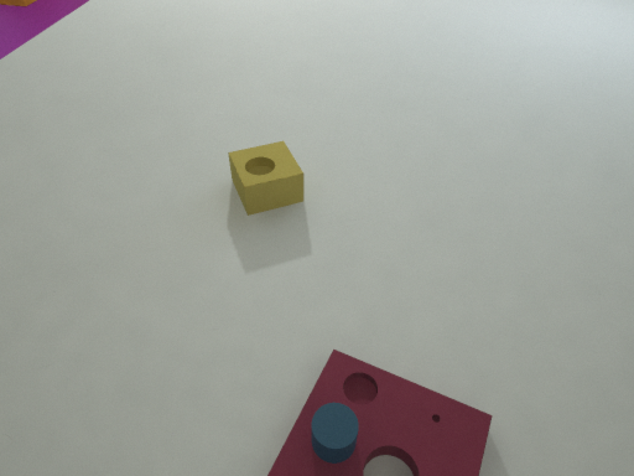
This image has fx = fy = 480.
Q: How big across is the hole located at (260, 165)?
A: approx. 31mm
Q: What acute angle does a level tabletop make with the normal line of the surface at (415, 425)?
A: approx. 90°
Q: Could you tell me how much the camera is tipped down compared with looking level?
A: approx. 45°
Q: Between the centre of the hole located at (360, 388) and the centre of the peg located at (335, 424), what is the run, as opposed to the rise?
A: approx. 42mm
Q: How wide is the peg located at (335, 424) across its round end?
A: approx. 29mm
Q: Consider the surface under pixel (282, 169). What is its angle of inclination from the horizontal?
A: approx. 0°
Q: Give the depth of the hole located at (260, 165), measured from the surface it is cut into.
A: approx. 11mm
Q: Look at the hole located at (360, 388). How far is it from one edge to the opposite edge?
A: approx. 25mm
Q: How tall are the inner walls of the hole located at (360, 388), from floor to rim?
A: approx. 7mm
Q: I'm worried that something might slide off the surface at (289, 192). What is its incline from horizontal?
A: approx. 90°
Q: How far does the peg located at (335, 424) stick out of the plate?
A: approx. 23mm
